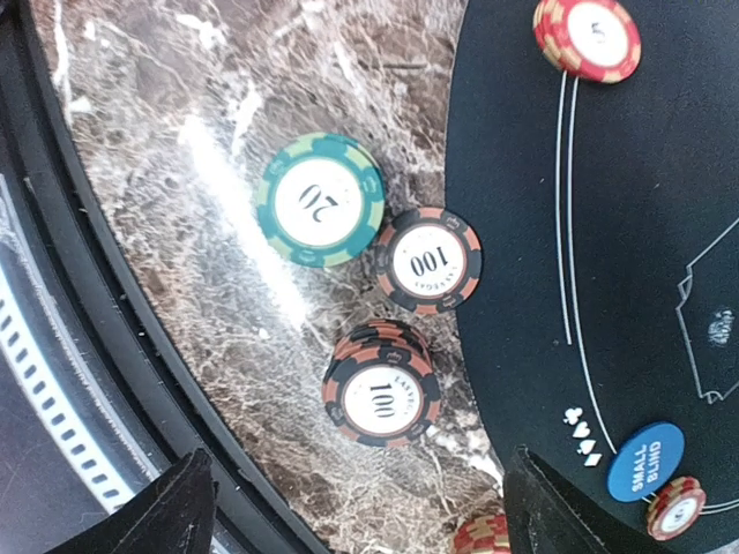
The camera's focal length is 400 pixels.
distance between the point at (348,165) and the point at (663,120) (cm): 14
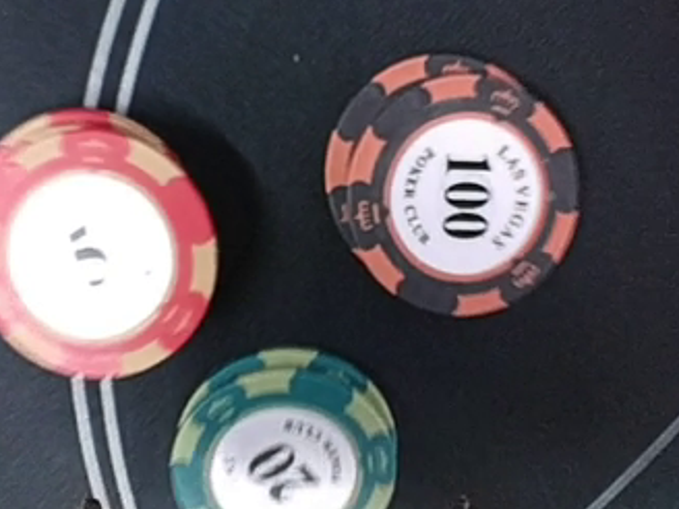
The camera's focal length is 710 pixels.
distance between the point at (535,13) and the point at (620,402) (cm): 8
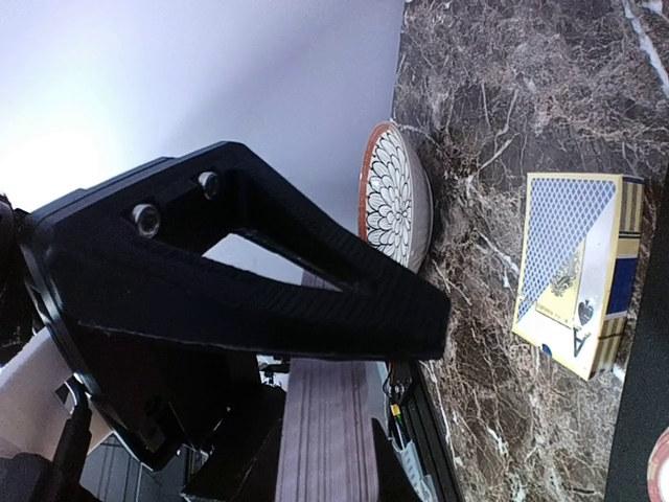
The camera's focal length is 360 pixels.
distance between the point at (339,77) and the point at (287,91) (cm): 7
